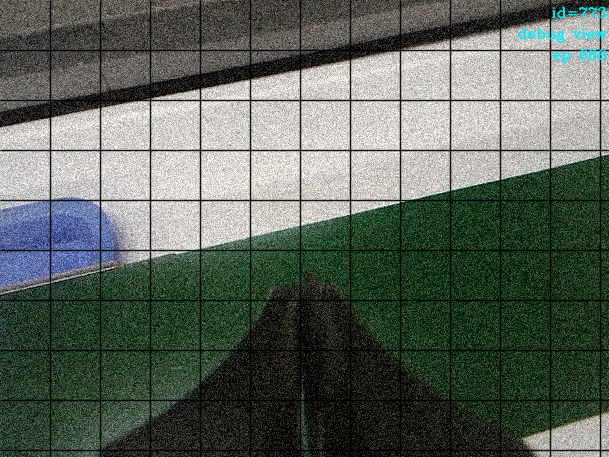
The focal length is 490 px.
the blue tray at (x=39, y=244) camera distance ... 14.6 inches
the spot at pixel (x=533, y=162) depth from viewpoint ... 15.9 inches
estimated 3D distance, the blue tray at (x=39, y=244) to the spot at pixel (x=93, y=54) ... 6.0 inches
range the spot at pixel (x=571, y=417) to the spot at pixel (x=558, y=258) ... 3.6 inches
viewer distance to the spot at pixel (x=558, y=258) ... 12.0 inches
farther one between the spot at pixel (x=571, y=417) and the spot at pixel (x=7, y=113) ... the spot at pixel (x=7, y=113)
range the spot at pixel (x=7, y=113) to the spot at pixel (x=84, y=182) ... 4.4 inches
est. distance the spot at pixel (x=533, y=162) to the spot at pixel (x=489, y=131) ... 1.7 inches
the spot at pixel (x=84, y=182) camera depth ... 15.8 inches
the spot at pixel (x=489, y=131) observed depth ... 16.5 inches
